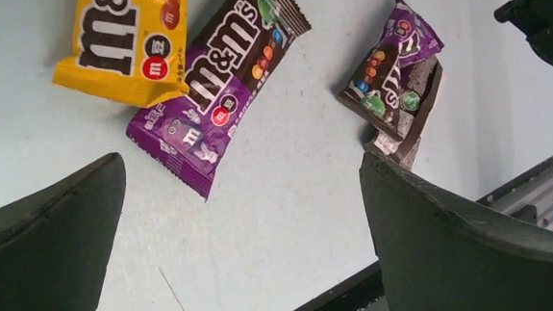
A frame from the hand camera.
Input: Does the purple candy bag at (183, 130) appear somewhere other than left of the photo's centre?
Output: no
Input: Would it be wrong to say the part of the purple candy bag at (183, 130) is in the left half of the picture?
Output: no
